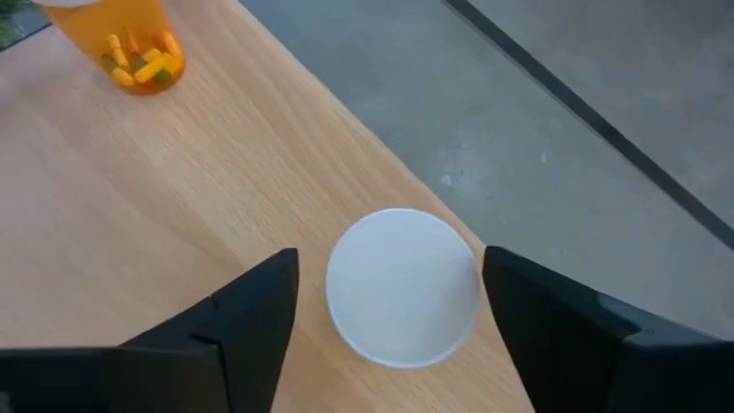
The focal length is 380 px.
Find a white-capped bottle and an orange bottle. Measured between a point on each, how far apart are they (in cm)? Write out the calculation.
White-capped bottle: at (400, 286), depth ≈ 10.6 cm
Orange bottle: at (124, 46), depth ≈ 15.9 cm
Gap in the image plane ≈ 14.5 cm
Depth gap = 15.9 - 10.6 = 5.3 cm
Total distance = √(gap in the image plane² + depth gap²) = √(14.5² + 5.3²) = 15.4 cm
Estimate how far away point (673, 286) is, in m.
1.25
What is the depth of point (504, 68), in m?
1.45
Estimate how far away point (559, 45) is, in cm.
151.7
